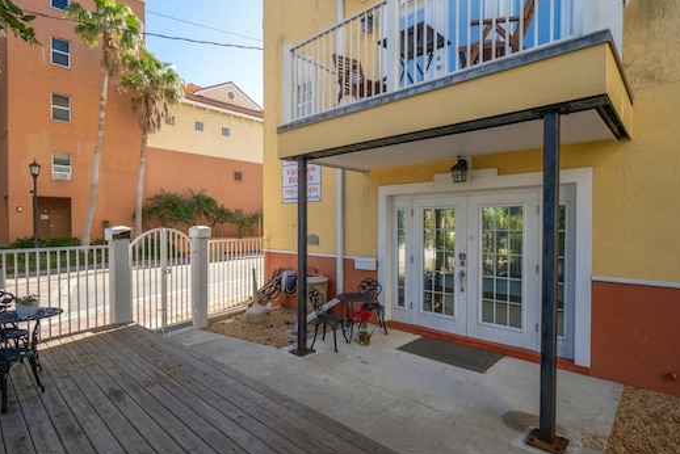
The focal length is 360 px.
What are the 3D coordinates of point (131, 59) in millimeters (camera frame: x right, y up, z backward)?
(-8584, 6917, -15179)

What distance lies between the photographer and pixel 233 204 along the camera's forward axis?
20631 millimetres

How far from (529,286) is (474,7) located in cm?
368

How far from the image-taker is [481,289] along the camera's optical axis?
479 cm

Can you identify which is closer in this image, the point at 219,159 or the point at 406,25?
the point at 406,25

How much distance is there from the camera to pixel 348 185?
6256 millimetres

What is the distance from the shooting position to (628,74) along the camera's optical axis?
3.71 m

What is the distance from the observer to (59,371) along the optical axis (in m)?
3.72

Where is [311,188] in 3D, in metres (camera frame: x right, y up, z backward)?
(-0.53, 0.74, -6.90)

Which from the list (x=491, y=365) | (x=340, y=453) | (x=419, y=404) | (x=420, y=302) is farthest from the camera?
(x=420, y=302)

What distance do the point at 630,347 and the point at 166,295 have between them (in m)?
6.25

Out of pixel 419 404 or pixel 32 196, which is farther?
pixel 32 196

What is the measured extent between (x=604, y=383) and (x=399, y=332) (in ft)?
8.41

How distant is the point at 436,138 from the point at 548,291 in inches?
74.9

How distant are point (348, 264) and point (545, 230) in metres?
3.83

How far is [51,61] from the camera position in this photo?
15.3 m

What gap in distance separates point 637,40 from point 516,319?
3361 mm

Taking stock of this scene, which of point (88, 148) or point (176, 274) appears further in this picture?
point (88, 148)

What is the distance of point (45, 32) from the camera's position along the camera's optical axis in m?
15.0

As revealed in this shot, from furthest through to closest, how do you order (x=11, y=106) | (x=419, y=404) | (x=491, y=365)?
(x=11, y=106) > (x=491, y=365) > (x=419, y=404)

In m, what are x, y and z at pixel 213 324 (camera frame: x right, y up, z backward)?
(-2.14, -1.67, -6.08)

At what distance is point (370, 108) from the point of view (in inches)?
150

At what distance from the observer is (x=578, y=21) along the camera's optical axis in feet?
8.47
